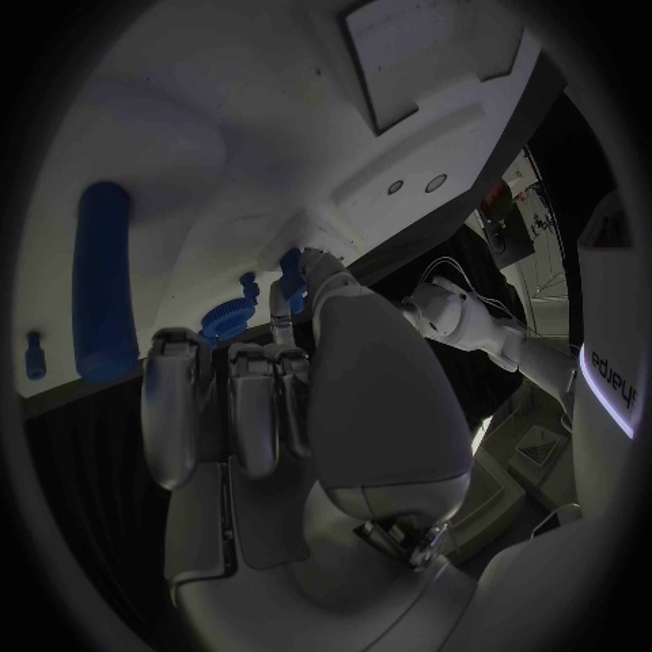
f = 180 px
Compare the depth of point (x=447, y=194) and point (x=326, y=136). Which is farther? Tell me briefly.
Point (x=447, y=194).

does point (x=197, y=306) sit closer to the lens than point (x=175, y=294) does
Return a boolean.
false

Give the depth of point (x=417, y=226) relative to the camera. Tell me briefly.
I'd say 259 mm.

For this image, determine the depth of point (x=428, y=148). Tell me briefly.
I'd estimate 85 mm.

